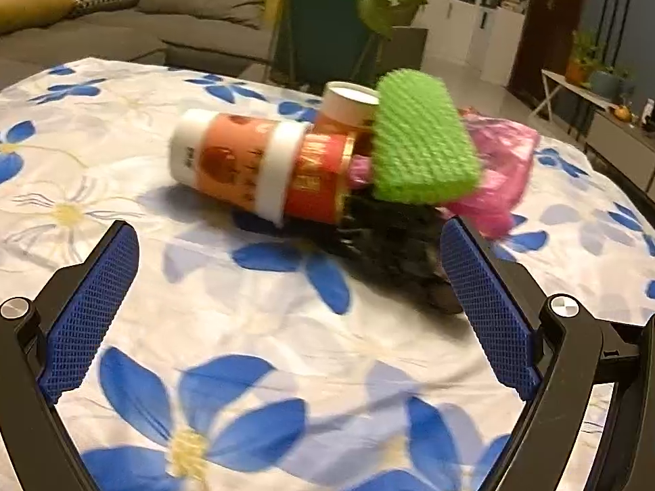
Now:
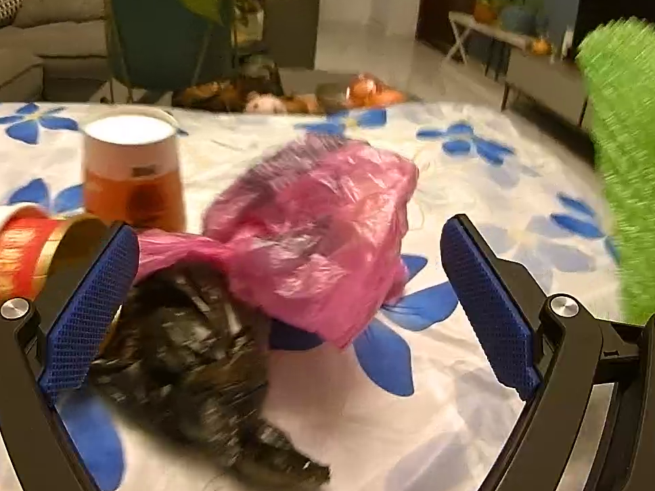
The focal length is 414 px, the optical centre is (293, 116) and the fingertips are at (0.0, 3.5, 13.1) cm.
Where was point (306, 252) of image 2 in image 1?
[488, 168]
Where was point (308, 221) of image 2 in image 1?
[484, 152]
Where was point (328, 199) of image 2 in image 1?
[499, 146]
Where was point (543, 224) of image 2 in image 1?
[601, 214]
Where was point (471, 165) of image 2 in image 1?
[557, 173]
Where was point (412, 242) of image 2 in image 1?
[519, 207]
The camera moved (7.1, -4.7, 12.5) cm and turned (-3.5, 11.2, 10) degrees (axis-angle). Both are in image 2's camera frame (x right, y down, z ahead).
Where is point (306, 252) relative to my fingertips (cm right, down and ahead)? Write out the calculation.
Same point in image 1: (488, 168)
Lens distortion: large, but it has little effect on this depth
Corrected for the turn = (488, 168) rotated by (3.5, -11.2, -10) degrees = (400, 114)
Parallax in y = 114 - 252 = -138 px
Pixels from centre = 114 - 116 = -2 px
Depth = (focal length × move down - pixels from centre × move ahead) / parallax = (414 × (-4.7) - (-2) × 12.5) / (-138) = (-1945.8 - (-25)) / (-138) = -1920.8 / (-138) = 13.9 cm
Right of the camera = (x - centre x) × depth / focal length = (306 - 293) × 13.9 / 414 = 0.4 cm
Down from the camera = (y - centre y) × depth / focal length = (252 - 116) × 13.9 / 414 = 4.6 cm
From the fingertips = (right, down, depth) - fingertips = (0.4, 4.6, 13.9) - (0.0, 3.5, 13.1) = (0.4, 1.1, 0.8) cm
Between the fingers? maybe
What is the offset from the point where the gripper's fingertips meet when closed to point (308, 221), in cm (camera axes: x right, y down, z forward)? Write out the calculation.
Same point in image 1: (484, 152)
Lens distortion: large, but it has little effect on this depth
Corrected for the turn = (484, 152) rotated by (3.5, -11.2, -10) degrees = (394, 100)
Parallax in y = 100 - 221 = -121 px
Pixels from centre = 100 - 116 = -16 px
Depth = (focal length × move down - pixels from centre × move ahead) / parallax = (414 × (-4.7) - (-16) × 12.5) / (-121) = (-1945.8 - (-200)) / (-121) = -1745.8 / (-121) = 14.4 cm
Right of the camera = (x - centre x) × depth / focal length = (308 - 293) × 14.4 / 414 = 0.5 cm
Down from the camera = (y - centre y) × depth / focal length = (221 - 116) × 14.4 / 414 = 3.7 cm
From the fingertips = (right, down, depth) - fingertips = (0.5, 3.7, 14.4) - (0.0, 3.5, 13.1) = (0.5, 0.2, 1.3) cm
Between the fingers? maybe
